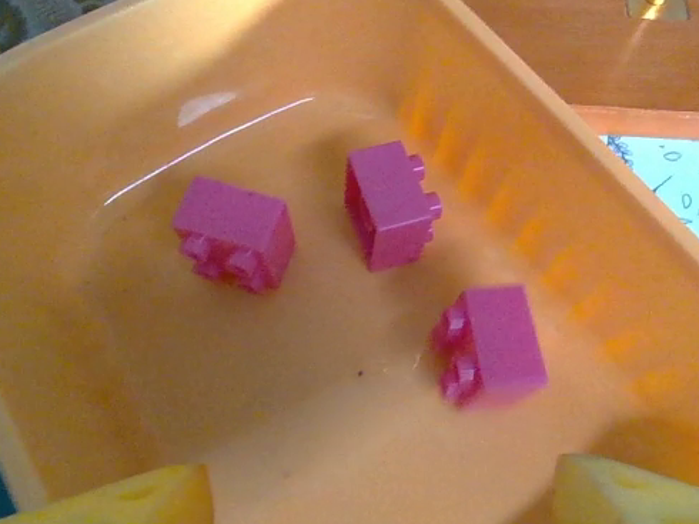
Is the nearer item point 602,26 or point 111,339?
point 111,339

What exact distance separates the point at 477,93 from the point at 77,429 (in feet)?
0.490

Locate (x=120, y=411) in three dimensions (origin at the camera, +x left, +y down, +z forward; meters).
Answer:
(0.072, 0.047, 0.174)

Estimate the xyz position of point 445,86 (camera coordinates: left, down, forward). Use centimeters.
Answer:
(-3.2, -5.8, 18.5)

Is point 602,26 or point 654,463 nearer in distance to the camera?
point 654,463

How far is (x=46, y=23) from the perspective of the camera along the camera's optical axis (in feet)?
0.786

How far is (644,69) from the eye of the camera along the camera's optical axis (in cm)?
21.9

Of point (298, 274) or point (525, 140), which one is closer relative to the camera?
point (525, 140)

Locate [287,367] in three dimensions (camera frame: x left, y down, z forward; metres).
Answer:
(0.021, 0.036, 0.187)

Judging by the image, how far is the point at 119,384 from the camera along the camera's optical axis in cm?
18.1

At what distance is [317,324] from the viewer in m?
0.193

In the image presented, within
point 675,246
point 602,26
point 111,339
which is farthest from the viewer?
point 602,26

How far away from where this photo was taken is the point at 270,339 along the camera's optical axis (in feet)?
0.626

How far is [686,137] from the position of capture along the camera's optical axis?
222 millimetres

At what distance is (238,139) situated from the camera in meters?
0.221

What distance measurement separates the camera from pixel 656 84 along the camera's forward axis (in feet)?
0.709

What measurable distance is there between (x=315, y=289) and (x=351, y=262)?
16 mm

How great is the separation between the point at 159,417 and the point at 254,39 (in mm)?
129

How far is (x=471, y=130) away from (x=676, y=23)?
0.118 metres

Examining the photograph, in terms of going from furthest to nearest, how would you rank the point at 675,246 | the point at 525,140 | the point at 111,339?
the point at 111,339, the point at 525,140, the point at 675,246

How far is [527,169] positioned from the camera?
17.1 centimetres

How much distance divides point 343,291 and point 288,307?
2.0 cm

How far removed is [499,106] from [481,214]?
0.045m
